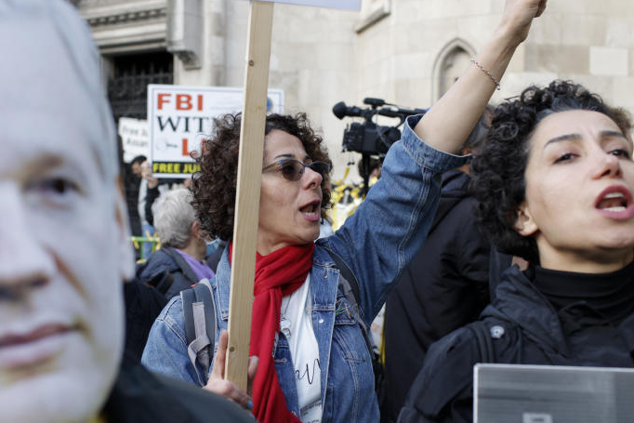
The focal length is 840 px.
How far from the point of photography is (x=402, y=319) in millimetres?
3853

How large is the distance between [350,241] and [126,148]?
27.9 feet

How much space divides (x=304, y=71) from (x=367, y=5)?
1.38m

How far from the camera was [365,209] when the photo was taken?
7.72 ft

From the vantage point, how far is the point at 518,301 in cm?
187

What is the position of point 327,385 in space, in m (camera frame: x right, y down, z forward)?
(0.03, 0.46, 2.24)

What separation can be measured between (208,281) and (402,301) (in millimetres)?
1674

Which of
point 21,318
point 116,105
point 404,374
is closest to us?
point 21,318

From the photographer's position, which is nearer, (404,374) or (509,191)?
(509,191)

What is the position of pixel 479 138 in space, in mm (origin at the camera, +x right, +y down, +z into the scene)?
(701, -314, 3684)

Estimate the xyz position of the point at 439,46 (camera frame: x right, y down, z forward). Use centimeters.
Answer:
(154, -207, 1068)

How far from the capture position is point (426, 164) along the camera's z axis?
2163mm

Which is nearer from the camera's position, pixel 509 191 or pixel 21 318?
pixel 21 318

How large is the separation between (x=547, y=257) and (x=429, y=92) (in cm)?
895

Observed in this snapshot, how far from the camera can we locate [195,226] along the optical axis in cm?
461

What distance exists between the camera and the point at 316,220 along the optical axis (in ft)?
8.25

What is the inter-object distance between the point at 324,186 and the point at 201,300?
0.76m

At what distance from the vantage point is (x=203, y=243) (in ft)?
15.6

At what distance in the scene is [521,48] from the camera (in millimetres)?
9826

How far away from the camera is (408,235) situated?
7.65 ft

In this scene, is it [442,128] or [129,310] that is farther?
[129,310]

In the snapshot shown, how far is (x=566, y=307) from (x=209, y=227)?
3.98ft

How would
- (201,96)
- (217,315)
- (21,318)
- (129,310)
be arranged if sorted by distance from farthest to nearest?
(201,96)
(129,310)
(217,315)
(21,318)
